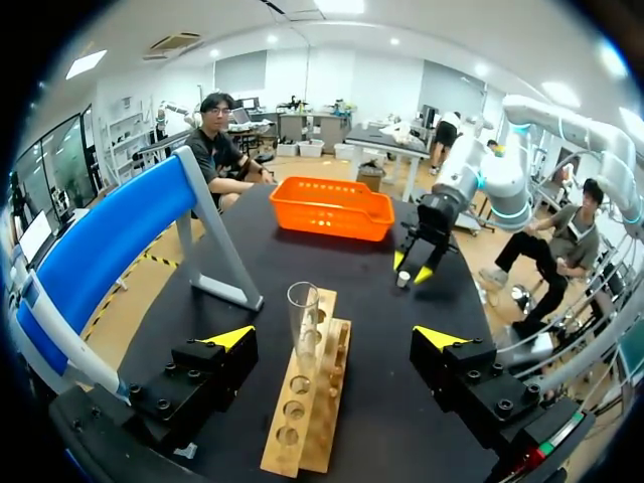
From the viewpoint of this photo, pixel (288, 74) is 3685 mm away.
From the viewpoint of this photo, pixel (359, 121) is 4276 mm away.
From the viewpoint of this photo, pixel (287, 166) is 3062 mm away.
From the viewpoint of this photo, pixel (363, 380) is 270 mm away.
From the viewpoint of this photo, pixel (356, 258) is 471 mm away.
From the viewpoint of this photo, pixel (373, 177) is 2236 mm away.
